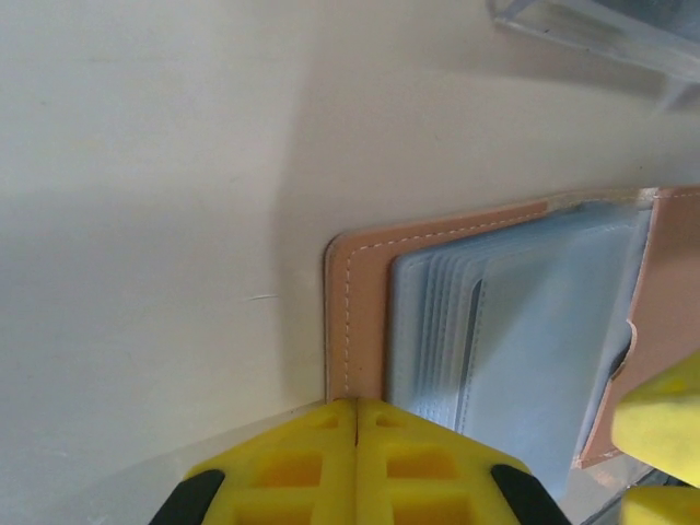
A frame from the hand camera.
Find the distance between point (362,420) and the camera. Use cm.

about 7.9 centimetres

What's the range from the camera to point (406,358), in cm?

about 8.9 centimetres

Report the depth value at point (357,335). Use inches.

about 3.4 inches

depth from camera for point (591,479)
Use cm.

about 20.3 centimetres

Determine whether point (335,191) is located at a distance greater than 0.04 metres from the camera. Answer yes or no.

yes

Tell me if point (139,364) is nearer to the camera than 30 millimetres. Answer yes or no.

no

